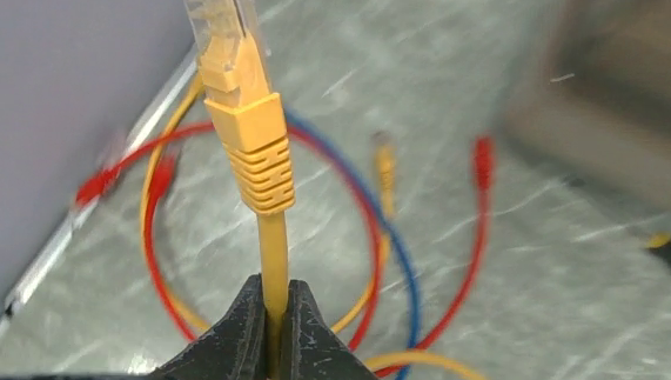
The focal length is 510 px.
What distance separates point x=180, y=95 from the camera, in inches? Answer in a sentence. The distance from the camera to point x=180, y=95 is 15.5 in.
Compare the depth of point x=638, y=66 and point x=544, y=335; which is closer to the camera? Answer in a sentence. When point x=638, y=66 and point x=544, y=335 are compared by distance to the camera, the closer is point x=638, y=66.
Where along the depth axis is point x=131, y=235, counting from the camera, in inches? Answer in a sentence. In this image, the depth of point x=131, y=235 is roughly 14.6 in.
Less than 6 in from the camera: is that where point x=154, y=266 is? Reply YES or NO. NO.
